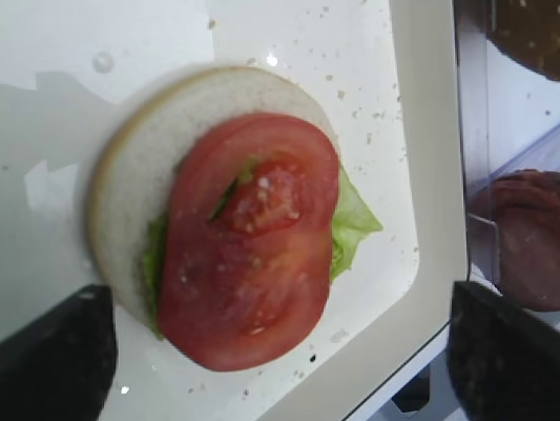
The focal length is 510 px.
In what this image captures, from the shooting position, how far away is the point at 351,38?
0.653 ft

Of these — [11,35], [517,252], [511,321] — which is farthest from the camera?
[517,252]

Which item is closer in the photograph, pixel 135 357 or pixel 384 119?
pixel 135 357

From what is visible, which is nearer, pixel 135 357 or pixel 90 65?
pixel 90 65

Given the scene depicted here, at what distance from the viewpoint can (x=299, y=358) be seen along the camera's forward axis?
0.799ft

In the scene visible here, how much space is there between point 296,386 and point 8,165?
0.166 meters

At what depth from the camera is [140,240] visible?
15.7 centimetres

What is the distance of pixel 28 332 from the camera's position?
94mm

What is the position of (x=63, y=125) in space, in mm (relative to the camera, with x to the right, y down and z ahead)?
(-61, -24, 146)

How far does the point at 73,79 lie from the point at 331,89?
0.319ft

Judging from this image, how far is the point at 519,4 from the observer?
18.7cm

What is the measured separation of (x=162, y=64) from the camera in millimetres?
157

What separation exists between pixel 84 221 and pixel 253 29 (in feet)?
0.272

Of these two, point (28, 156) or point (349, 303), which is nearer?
point (28, 156)

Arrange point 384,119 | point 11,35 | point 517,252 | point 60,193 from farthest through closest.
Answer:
1. point 517,252
2. point 384,119
3. point 60,193
4. point 11,35

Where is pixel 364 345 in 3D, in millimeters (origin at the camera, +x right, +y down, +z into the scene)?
(42, 68, 262)

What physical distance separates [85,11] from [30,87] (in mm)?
25

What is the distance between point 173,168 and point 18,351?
79 mm

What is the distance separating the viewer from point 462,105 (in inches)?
8.49

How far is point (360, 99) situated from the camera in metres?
0.212

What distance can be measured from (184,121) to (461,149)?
0.131 metres

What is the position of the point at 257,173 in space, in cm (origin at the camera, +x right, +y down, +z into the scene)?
(-0.7, -1.2, 16.1)

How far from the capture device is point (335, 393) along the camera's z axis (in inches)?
9.75
